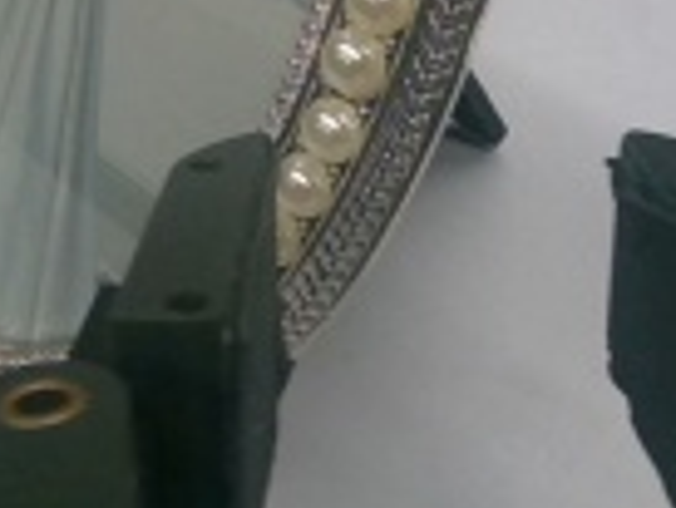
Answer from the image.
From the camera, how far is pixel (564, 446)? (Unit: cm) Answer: Roughly 19.2 centimeters.
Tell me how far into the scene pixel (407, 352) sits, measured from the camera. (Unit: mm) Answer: Looks like 200 millimeters.
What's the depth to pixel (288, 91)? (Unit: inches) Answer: Depth: 4.2 inches.
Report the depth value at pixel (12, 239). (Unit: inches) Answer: That's 6.1 inches.
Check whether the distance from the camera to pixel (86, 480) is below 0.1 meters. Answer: yep
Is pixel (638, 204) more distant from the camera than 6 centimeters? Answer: yep
